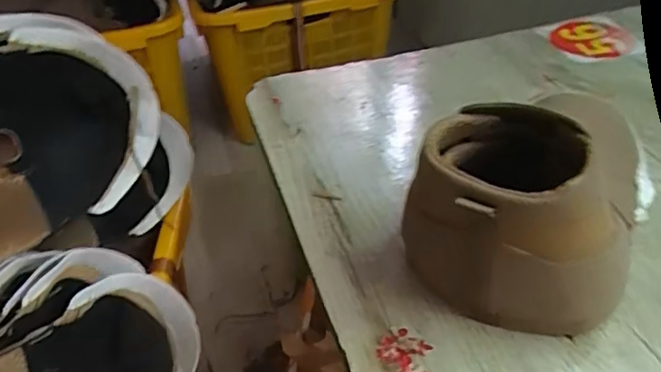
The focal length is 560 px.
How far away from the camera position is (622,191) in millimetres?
443

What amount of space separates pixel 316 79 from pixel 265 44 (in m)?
0.782

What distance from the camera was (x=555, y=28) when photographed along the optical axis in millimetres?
749

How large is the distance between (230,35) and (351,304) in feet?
3.473

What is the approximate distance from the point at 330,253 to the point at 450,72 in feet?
1.080

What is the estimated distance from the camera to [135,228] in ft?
2.154

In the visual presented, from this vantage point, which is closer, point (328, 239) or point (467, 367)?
point (467, 367)

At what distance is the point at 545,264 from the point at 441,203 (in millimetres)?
70

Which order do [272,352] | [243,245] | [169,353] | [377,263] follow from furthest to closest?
[243,245]
[272,352]
[169,353]
[377,263]

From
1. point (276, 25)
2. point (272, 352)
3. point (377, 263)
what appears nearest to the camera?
point (377, 263)

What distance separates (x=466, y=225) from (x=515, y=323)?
0.301ft

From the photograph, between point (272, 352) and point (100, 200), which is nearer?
point (100, 200)

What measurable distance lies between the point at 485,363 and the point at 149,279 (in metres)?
0.300

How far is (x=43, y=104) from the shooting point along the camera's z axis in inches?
19.54

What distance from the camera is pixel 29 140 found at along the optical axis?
52.9 cm

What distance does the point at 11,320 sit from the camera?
42.3cm

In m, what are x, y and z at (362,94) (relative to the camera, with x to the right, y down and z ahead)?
(0.036, -0.103, 0.629)

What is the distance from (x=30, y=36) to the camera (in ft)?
1.514

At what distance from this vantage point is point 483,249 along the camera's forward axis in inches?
12.97

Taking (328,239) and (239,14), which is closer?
(328,239)

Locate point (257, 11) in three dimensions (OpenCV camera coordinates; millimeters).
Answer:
(-171, -409, 1305)

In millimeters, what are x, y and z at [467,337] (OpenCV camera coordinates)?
(93, 103, 378)

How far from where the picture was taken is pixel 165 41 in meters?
1.290
